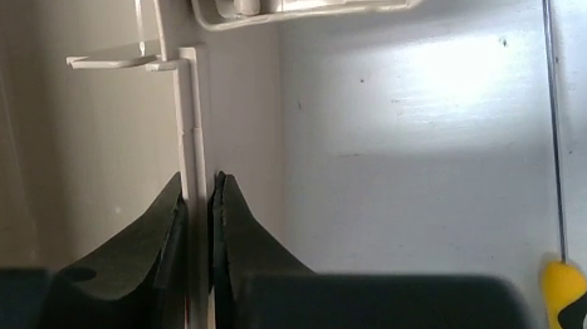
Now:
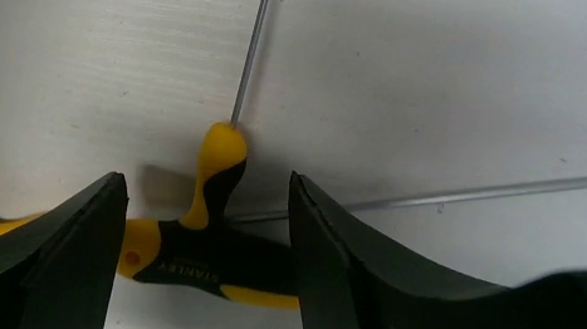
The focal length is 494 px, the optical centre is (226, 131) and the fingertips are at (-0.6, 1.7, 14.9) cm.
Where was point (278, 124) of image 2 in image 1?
out of view
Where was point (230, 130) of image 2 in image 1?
[566, 267]
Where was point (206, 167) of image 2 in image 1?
[555, 302]
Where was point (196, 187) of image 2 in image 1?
[550, 318]
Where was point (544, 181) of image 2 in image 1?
out of view
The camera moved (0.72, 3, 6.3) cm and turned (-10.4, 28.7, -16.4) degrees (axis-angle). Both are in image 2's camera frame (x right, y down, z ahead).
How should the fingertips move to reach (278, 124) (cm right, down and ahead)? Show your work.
Match in image 1: out of view, so can't triangulate
Depth: about 14.9 cm
Right of the camera = (x - centre x) * depth / focal length = (278 - 226) * 14.9 / 494 = 1.6 cm
Down from the camera = (y - centre y) * depth / focal length = (124 - 131) * 14.9 / 494 = -0.2 cm
Offset = (right, down, depth) - fingertips = (1.6, -0.2, 14.9) - (-0.6, 1.7, 14.9) = (2.2, -1.9, 0.0) cm
Between the fingers? maybe
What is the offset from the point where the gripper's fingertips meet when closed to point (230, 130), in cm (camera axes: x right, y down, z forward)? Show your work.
Match in image 1: (566, 267)
Lens distortion: small
Without the rotation = (566, 267) rotated by (10.4, -28.7, 16.4) degrees = (244, 201)
Disparity in y = 201 - 130 = 71 px
Pixels from centre = 201 - 131 = 70 px
Depth = (focal length * move down - pixels from centre * move ahead) / disparity = (494 * 3 - 70 * 6.3) / 71 = (1482 - 441) / 71 = 1041 / 71 = 14.7 cm
Right of the camera = (x - centre x) * depth / focal length = (230 - 226) * 14.7 / 494 = 0.1 cm
Down from the camera = (y - centre y) * depth / focal length = (130 - 131) * 14.7 / 494 = 0.0 cm
Offset = (right, down, depth) - fingertips = (0.1, 0.0, 14.7) - (-0.6, 1.7, 14.9) = (0.7, -1.7, -0.2) cm
Between the fingers? maybe
